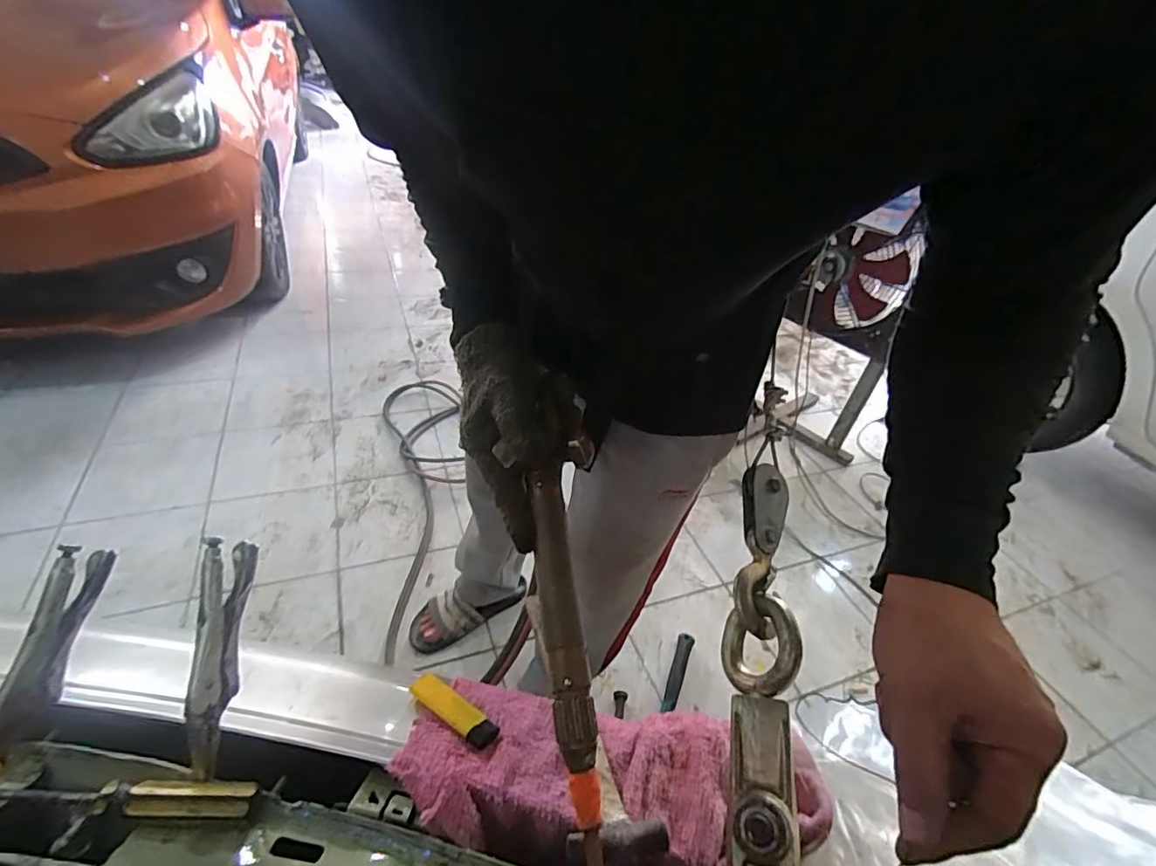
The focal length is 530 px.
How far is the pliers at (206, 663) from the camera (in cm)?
34.9
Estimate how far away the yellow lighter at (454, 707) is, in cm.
42.4
